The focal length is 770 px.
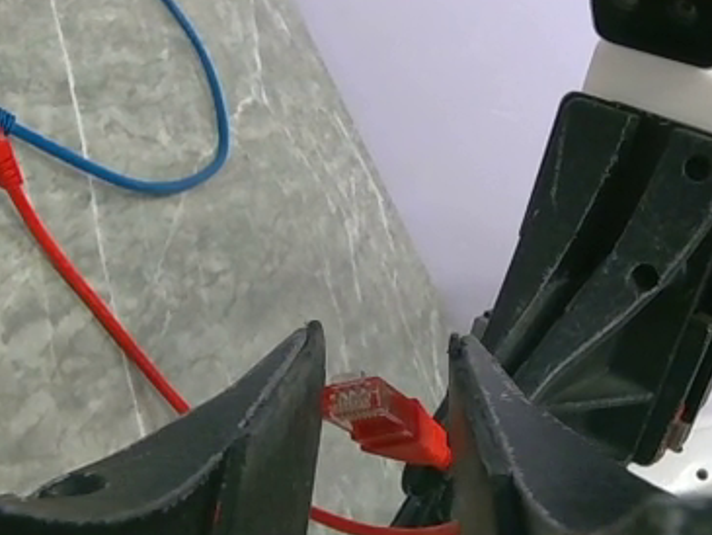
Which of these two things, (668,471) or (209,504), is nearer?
(209,504)

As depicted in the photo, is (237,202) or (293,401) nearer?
(293,401)

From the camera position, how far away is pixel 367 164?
783 mm

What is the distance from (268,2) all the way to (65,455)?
1.729 ft

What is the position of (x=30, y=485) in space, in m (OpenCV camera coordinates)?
(-0.125, 0.083, 0.303)

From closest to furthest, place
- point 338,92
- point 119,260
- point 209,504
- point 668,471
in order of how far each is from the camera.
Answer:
1. point 209,504
2. point 119,260
3. point 668,471
4. point 338,92

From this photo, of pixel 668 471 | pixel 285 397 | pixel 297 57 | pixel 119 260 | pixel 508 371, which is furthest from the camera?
pixel 297 57

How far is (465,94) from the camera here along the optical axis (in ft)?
2.543

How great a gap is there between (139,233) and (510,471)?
1.216 feet

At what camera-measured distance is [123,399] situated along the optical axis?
1.193ft

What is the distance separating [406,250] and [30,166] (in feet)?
1.486

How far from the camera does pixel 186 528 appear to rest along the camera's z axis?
64 mm

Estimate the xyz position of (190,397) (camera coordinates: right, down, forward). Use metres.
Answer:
(-0.085, 0.067, 0.403)

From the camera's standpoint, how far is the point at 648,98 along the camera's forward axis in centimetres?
22.9

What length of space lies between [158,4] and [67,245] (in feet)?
0.804

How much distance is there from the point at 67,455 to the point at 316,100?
47.8 centimetres

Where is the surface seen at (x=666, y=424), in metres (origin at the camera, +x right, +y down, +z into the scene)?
(0.092, 0.046, 0.220)

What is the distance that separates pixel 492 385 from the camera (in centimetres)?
11.1

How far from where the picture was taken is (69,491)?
0.073 m

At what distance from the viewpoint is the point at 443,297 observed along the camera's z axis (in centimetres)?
82.2

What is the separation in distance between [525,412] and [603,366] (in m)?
0.125

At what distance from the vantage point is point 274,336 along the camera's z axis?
1.622 ft

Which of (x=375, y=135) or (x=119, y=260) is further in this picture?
(x=375, y=135)
